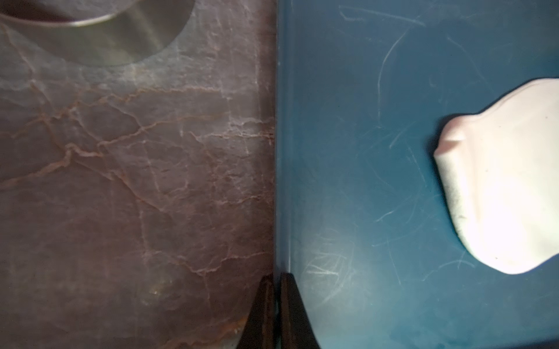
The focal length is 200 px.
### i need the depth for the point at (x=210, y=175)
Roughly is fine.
roughly 9 cm

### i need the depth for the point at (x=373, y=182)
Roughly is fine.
roughly 10 cm

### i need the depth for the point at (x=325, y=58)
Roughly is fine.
roughly 10 cm

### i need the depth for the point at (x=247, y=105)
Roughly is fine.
roughly 10 cm

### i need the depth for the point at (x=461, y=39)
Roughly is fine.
roughly 11 cm

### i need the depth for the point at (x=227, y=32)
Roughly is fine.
roughly 10 cm

